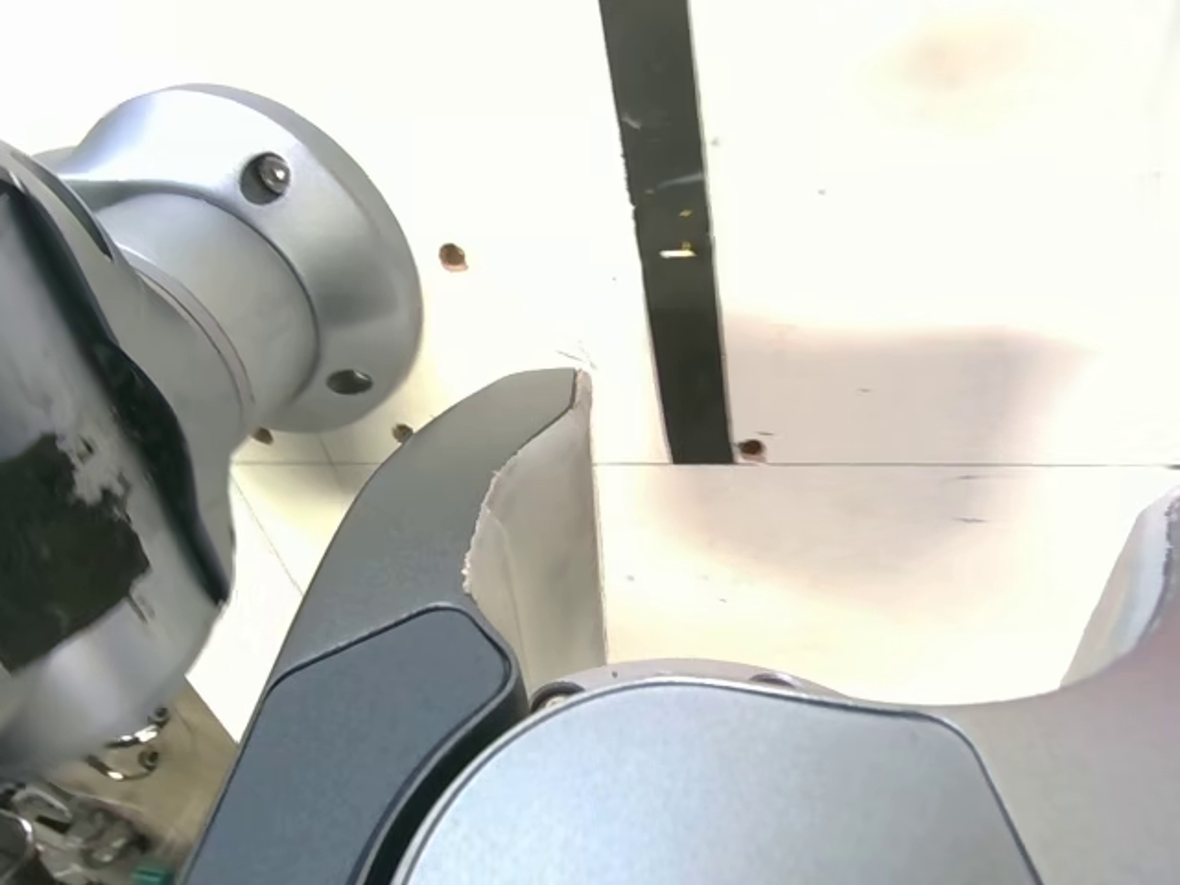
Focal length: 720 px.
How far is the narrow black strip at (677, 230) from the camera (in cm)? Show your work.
Actual size ≈ 1.9 cm
Endpoints: (637, 235), (710, 227)
Size in pixels = √((710 − 637)² + (235 − 227)²) = 73 px
Depth = focal length × actual size ÷ size in pixels = 720 × 1.9 ÷ 73 = 18.7 cm
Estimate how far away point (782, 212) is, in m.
0.174
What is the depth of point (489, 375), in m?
0.223
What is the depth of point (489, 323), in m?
0.212
